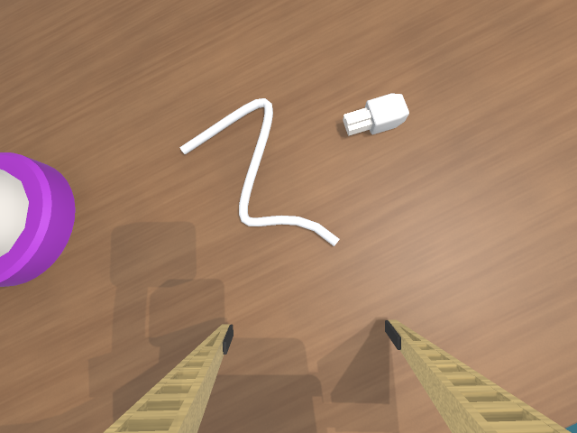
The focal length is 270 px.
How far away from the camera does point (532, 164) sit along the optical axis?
16.1 centimetres

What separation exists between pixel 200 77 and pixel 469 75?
183 millimetres

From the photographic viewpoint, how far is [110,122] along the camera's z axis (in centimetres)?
20.0

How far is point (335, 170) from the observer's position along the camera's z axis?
0.571 feet

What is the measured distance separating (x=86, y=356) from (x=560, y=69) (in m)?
0.348

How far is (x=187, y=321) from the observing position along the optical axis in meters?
0.167

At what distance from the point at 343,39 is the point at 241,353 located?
0.716ft

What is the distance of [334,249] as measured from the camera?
0.541ft

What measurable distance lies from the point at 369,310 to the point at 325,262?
1.46 inches

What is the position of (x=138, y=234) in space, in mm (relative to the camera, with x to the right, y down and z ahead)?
(-100, 12, 181)

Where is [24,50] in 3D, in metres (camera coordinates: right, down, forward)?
(-0.216, -0.136, 0.222)

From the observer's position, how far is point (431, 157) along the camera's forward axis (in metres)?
0.169

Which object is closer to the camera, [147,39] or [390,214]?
[390,214]

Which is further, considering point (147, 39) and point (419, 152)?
point (147, 39)

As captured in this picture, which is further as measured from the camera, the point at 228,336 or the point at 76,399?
the point at 76,399

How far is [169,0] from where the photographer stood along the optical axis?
215mm

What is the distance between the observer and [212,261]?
17.2cm
